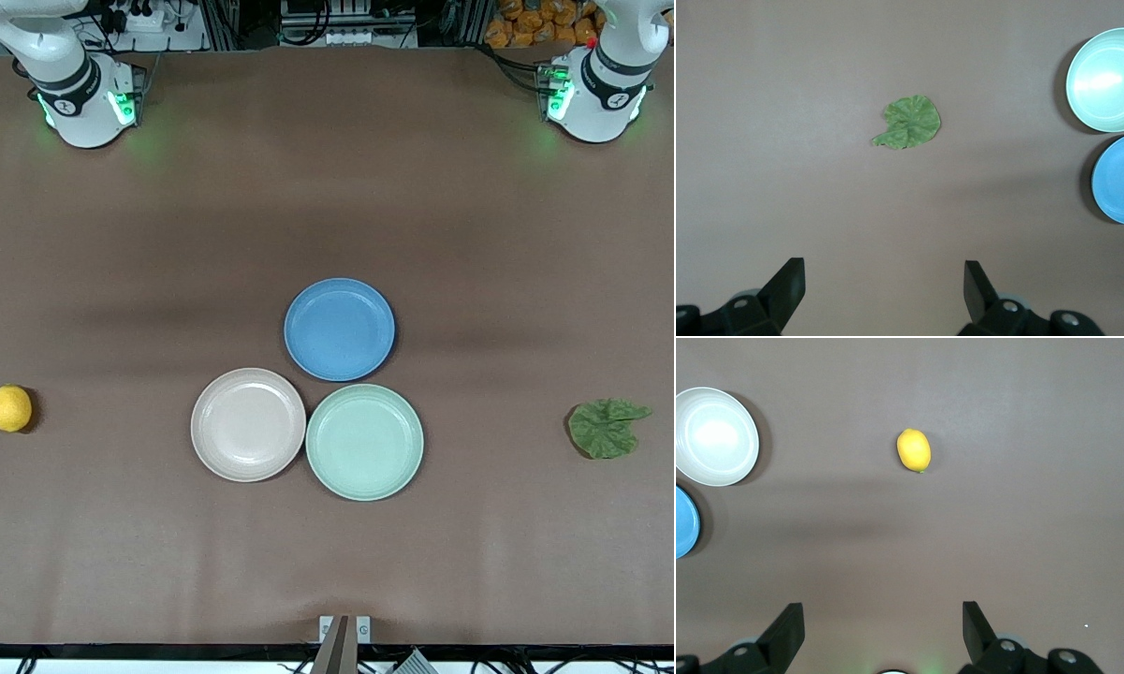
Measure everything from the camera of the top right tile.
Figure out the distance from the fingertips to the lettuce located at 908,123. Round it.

~0.44 meters

